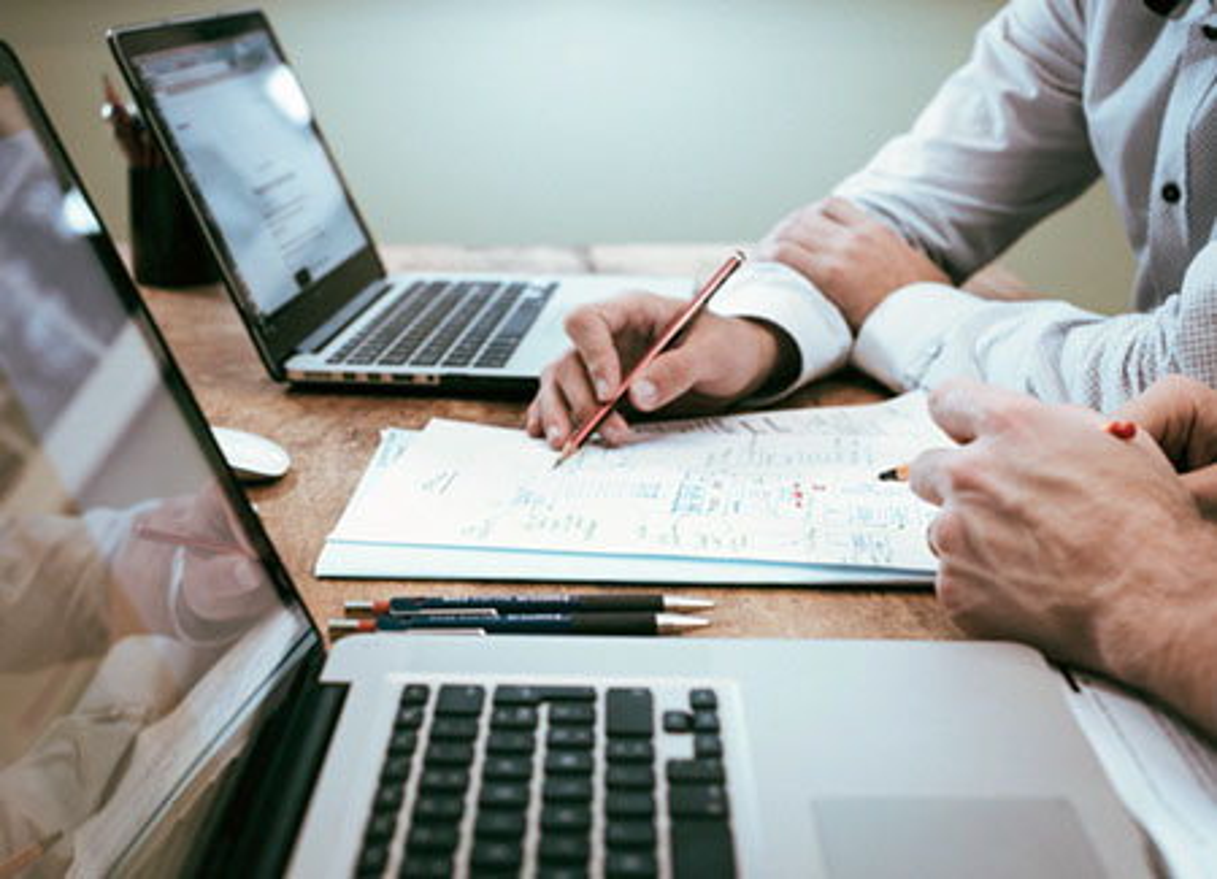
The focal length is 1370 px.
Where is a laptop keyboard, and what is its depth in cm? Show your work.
Position in the image: (447, 325)
Endpoints: (328, 358), (553, 293)
Apparent size = sqrt((553 - 328)^2 + (358 - 293)^2) = 234 px
Physical size ≈ 13.9 cm
Distance from the camera = focal length * physical size / apparent size = 1370 * 13.9 / 234 = 81.4 cm
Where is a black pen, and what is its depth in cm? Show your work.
Position in the image: (531, 623)
Endpoints: (331, 623), (707, 623)
Apparent size = 707 - 331 = 376 px
Physical size ≈ 14.6 cm
Distance from the camera = focal length * physical size / apparent size = 1370 * 14.6 / 376 = 53.2 cm
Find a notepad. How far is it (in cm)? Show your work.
Position in the image: (647, 504)
Endpoints: (344, 515), (923, 504)
Apparent size = sqrt((923 - 344)^2 + (515 - 504)^2) = 579 px
Physical size ≈ 25.7 cm
Distance from the camera = focal length * physical size / apparent size = 1370 * 25.7 / 579 = 60.8 cm
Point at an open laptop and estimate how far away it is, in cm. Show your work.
Position in the image: (323, 228)
Endpoints: (112, 44), (534, 385)
Apparent size = sqrt((534 - 112)^2 + (385 - 44)^2) = 543 px
Physical size ≈ 31.6 cm
Distance from the camera = focal length * physical size / apparent size = 1370 * 31.6 / 543 = 79.7 cm
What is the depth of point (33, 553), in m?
0.427
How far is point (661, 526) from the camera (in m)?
0.591
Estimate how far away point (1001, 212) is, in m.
0.925
